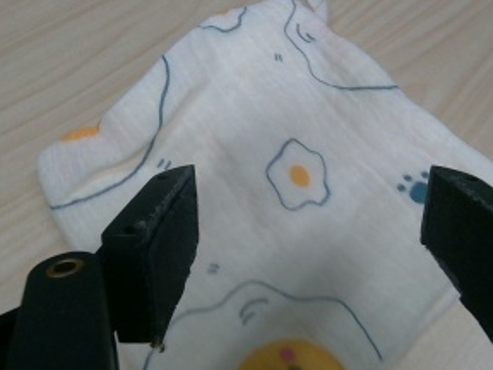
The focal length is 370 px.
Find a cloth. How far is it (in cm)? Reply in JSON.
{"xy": [264, 103], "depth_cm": 17.5}
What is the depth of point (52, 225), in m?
0.150
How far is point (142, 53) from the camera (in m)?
0.196
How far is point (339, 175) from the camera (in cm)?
16.5
